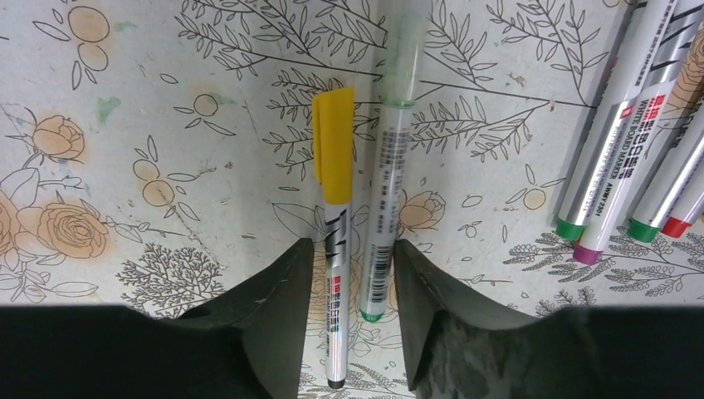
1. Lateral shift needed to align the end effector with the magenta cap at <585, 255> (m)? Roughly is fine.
The left/right displacement of the magenta cap at <585, 255> relative to the tool tip is 0.09 meters to the right.
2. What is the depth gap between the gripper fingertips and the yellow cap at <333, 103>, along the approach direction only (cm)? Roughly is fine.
Counting only the direction the gripper points, the yellow cap at <333, 103> is ahead of the jaw tips by 2 centimeters.
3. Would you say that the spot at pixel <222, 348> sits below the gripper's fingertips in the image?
Yes.
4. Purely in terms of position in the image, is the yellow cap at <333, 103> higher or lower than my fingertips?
The yellow cap at <333, 103> is higher in the image.
